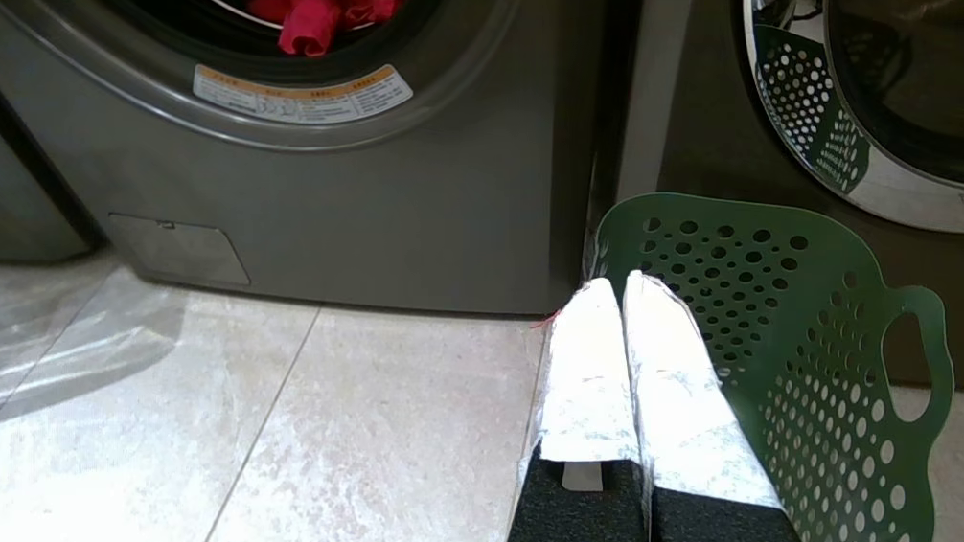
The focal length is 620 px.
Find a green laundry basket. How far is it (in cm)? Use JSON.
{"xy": [772, 272], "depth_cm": 69.9}
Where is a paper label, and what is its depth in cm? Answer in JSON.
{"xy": [347, 101], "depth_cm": 64.5}
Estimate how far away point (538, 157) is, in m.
0.699
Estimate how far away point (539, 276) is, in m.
0.855
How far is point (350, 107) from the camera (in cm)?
64.7
